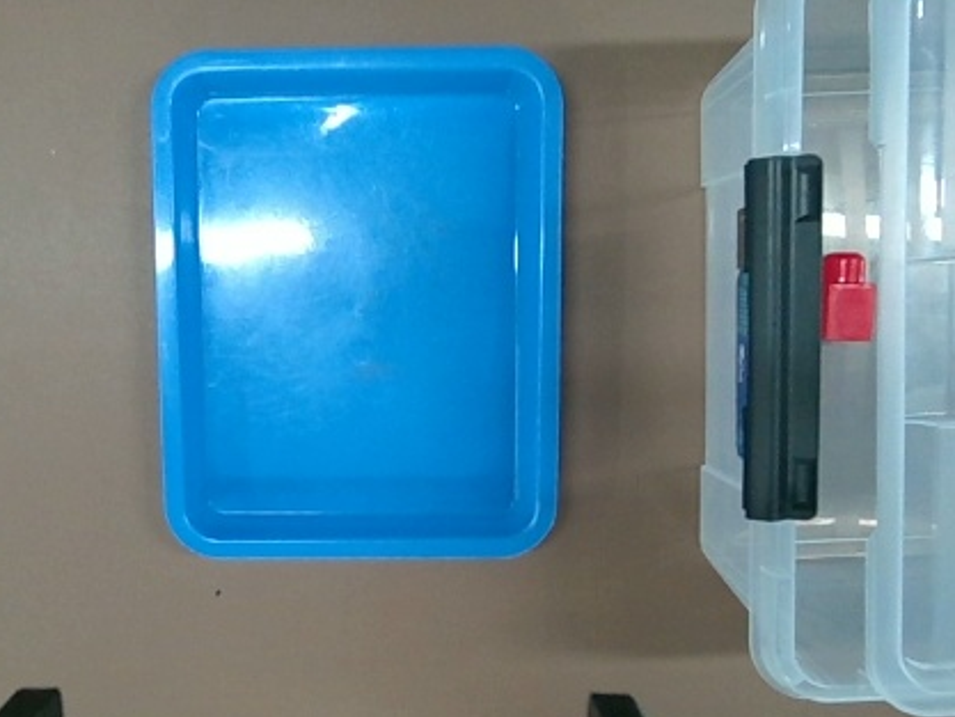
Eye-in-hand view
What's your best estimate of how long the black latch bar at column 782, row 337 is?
0.176 metres or so.
